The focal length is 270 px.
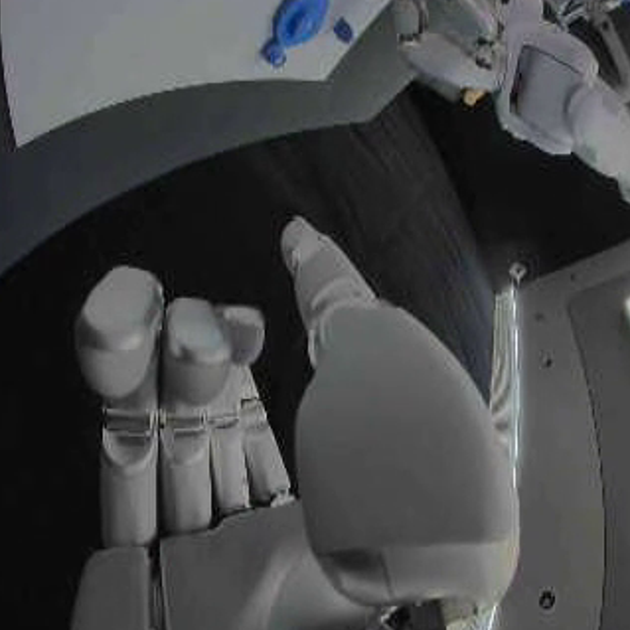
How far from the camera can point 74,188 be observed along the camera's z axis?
0.571ft

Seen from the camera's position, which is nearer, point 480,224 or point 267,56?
point 267,56

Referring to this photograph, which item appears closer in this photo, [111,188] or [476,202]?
[111,188]

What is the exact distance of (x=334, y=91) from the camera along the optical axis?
0.428 metres

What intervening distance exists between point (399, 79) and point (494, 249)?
8.435 ft

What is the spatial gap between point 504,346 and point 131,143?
9.063ft

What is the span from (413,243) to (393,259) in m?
0.272

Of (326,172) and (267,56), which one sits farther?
(326,172)

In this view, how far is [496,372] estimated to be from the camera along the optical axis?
2017mm

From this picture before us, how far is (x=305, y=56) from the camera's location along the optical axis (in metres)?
0.278

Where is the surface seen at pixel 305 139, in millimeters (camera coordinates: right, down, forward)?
(-33, -582, 1019)

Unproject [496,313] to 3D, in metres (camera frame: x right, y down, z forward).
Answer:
(1.885, -0.055, 2.419)

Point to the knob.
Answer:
(301, 14)

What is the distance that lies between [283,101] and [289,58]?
8.9 centimetres

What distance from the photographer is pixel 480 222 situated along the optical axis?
8.054 feet

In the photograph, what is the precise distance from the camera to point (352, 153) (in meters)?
1.229

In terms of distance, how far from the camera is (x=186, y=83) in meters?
0.192

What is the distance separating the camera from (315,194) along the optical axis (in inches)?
39.56
